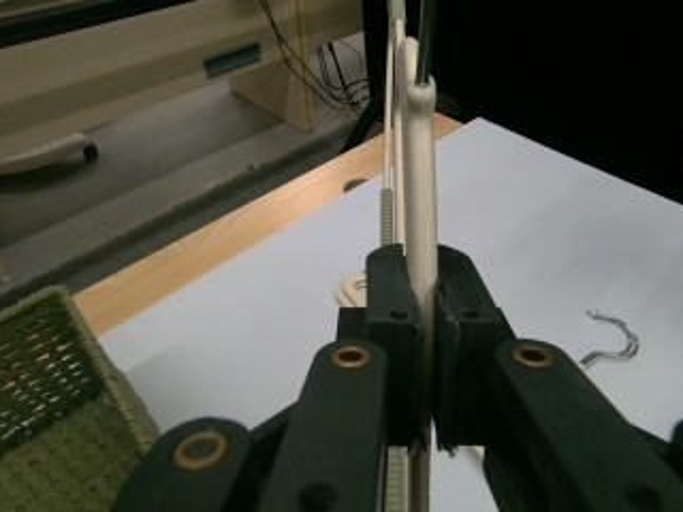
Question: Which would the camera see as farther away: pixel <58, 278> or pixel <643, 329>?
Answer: pixel <58, 278>

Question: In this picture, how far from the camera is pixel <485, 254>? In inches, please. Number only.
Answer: 20.5

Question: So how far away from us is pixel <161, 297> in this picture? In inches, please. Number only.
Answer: 20.5

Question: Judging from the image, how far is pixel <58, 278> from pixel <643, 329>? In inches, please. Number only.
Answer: 57.5

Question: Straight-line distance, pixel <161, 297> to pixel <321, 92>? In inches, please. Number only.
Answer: 61.4

